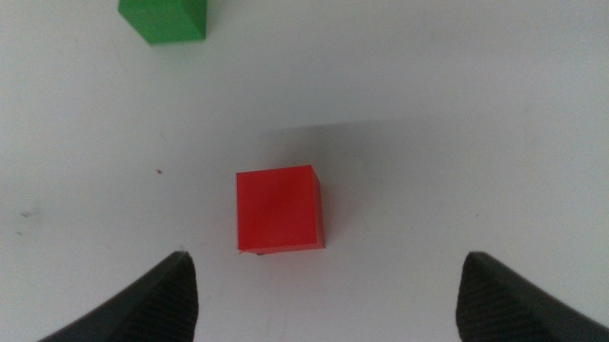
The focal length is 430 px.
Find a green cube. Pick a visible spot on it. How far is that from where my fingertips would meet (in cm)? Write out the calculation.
Where the fingertips would meet: at (324, 289), depth ~ 11.9 cm
Green cube: at (167, 20), depth ~ 33.7 cm
Ahead = object depth - fingertip depth = 33.7 - 11.9 = 21.8 cm
Right of the fingertips ~ -10.9 cm
Down from the fingertips ~ -15.2 cm
Distance = sqrt(ahead**2 + right**2 + down**2) = sqrt(21.8**2 + (-10.9)**2 + (-15.2)**2) = 28.7 cm
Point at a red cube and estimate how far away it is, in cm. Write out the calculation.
Location: (280, 227)
Edges: (274, 169), (282, 251)
Apparent size = sqrt((282 - 274)**2 + (251 - 169)**2) = 82 px
Actual size ~ 5.0 cm
Depth = focal length * actual size / apparent size = 430 * 5.0 / 82 = 26.2 cm
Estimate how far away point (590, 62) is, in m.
0.314
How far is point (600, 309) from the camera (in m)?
0.270
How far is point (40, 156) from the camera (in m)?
0.362
